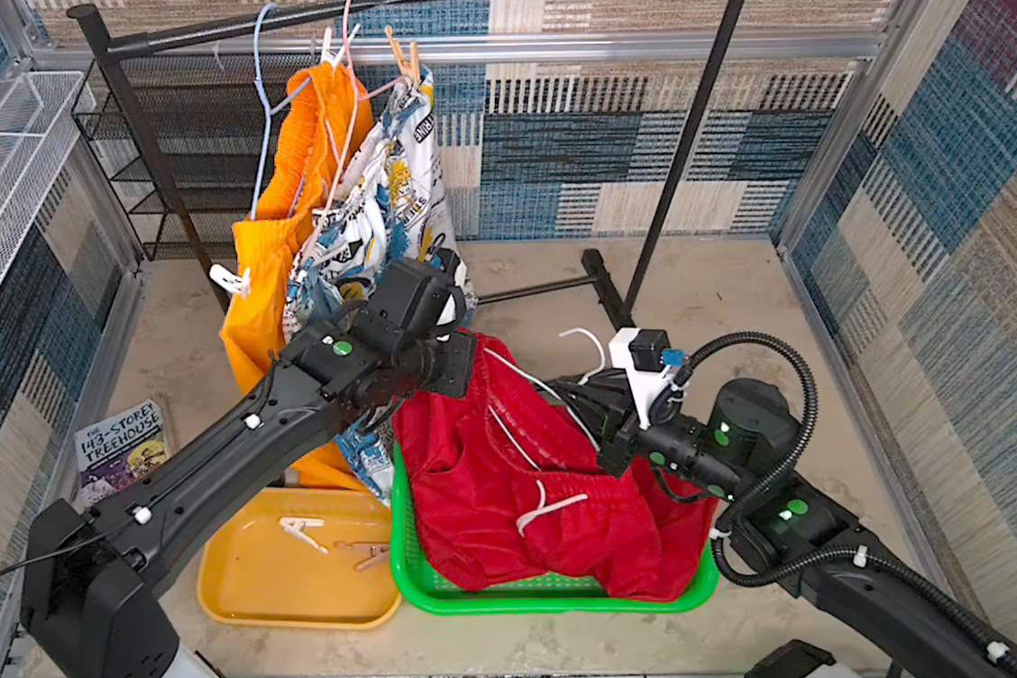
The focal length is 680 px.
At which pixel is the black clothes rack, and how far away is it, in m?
(112, 39), 0.587 m
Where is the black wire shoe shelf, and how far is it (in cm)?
(193, 103), 104.3 cm
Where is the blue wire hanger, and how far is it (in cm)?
(270, 111), 65.4 cm
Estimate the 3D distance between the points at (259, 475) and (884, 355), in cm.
95.0
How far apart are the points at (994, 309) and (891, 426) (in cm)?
25.9
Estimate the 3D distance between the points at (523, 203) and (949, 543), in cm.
78.3
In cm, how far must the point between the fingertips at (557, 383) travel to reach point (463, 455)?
15.5
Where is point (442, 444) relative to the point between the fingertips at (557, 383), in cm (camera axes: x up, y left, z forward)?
-8.0, 12.2, 7.9
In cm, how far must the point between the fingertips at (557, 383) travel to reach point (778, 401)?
22.0
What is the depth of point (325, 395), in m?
0.522
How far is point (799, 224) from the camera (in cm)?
121.5
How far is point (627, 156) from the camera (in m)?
1.148
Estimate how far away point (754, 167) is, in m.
1.158
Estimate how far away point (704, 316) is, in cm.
112.6
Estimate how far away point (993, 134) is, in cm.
79.6
